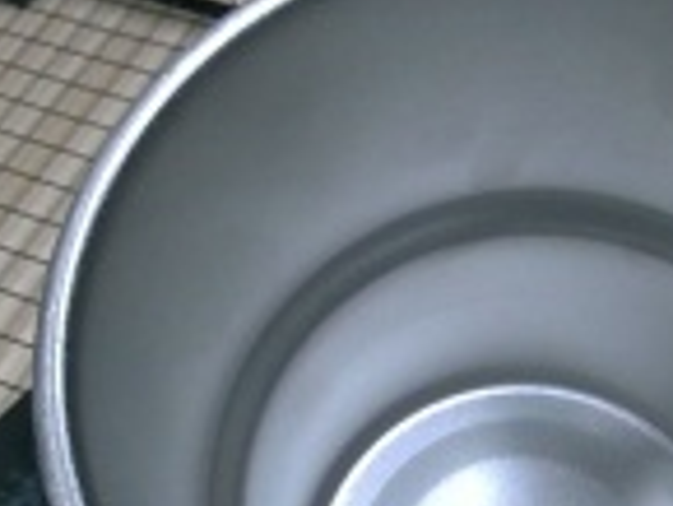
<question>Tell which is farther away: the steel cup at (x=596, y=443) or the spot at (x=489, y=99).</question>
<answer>The steel cup at (x=596, y=443) is the farther one.</answer>
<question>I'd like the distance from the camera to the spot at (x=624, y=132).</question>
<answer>It's 91 millimeters away.</answer>
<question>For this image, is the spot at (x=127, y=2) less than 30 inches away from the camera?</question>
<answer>yes</answer>
